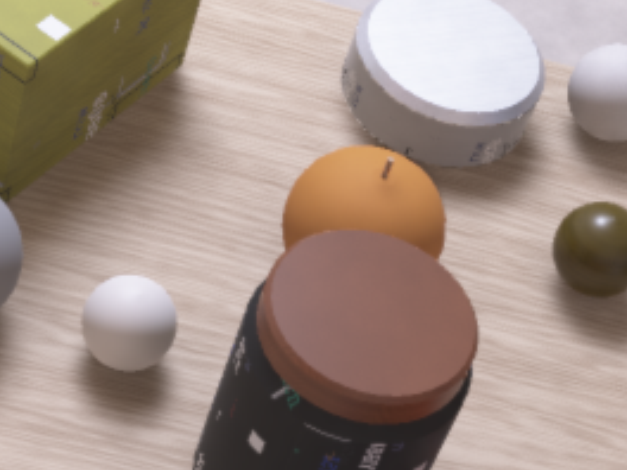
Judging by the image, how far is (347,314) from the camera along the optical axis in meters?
0.745

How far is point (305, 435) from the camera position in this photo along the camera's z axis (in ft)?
2.428

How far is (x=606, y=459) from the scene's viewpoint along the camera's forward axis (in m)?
0.875

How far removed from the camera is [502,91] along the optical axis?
0.947 m

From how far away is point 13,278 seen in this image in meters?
0.817

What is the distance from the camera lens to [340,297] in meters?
0.749

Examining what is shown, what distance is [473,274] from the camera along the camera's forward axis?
922 millimetres

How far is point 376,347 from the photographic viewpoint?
73.8 cm
